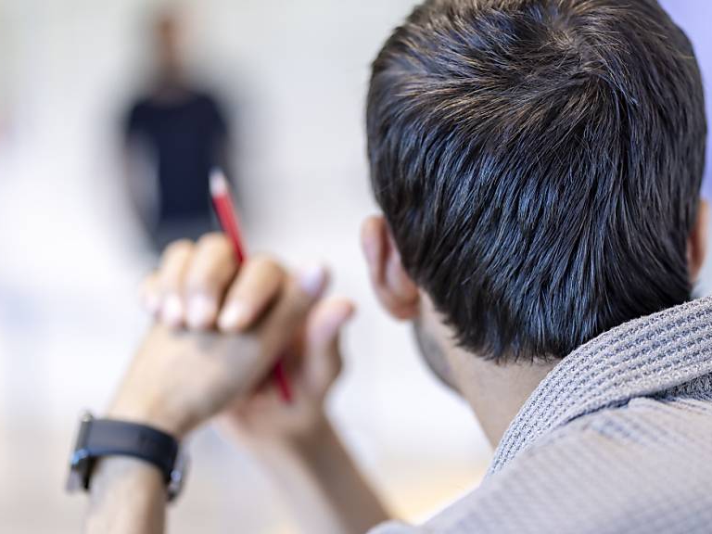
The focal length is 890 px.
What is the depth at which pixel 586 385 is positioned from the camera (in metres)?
0.49

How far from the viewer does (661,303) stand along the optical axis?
602 millimetres

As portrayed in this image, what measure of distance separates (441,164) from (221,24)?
3.08m

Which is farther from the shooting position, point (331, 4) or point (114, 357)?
point (114, 357)

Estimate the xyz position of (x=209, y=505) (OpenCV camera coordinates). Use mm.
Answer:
(-463, 752, 2781)

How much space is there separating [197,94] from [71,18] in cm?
74

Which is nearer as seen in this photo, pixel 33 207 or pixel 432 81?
pixel 432 81

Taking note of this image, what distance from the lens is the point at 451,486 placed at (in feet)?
7.68

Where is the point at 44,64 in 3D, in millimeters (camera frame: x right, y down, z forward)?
(-1327, -862, 3733)

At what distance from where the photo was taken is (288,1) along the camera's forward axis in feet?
10.9

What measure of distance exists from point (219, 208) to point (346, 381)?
246cm

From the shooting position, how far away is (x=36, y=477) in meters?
3.12

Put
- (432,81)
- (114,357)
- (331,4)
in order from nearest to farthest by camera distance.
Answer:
(432,81)
(331,4)
(114,357)

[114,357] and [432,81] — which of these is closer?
[432,81]

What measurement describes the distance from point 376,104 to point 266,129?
280 cm

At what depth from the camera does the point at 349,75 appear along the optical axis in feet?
10.5

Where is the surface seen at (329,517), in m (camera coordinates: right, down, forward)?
(-0.03, 0.26, 0.91)

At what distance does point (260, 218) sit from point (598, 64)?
9.52ft

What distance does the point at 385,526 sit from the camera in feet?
1.49

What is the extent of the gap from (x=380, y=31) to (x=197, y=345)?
259 cm

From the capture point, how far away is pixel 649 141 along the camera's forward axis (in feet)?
1.89

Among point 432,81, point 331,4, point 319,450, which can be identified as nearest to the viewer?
point 432,81

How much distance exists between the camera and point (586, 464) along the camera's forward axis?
43cm
